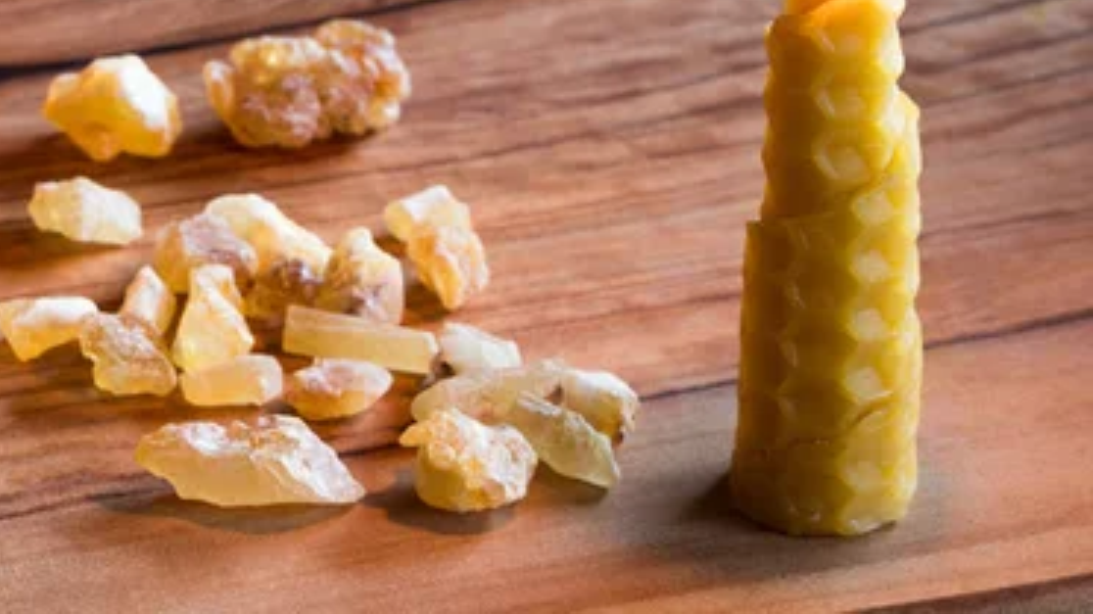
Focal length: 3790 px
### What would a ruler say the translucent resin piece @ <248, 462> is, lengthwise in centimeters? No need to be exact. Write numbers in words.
two centimetres

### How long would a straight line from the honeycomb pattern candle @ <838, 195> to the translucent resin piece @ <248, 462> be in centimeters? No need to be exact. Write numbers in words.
six centimetres

